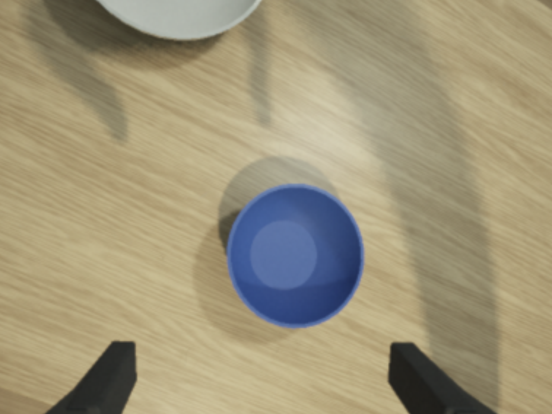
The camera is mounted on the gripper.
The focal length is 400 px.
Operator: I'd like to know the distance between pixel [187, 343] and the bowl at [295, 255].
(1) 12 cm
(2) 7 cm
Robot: 1
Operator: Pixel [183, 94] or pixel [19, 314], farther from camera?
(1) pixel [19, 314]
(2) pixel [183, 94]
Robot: 2
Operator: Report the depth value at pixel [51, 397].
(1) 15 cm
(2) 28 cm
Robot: 2
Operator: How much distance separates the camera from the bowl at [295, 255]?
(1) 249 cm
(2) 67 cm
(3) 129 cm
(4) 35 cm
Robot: 4
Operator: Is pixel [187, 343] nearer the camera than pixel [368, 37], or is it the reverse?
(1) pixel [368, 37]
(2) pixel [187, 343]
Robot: 2
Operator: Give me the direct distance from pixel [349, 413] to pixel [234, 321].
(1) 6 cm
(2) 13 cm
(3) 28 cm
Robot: 2
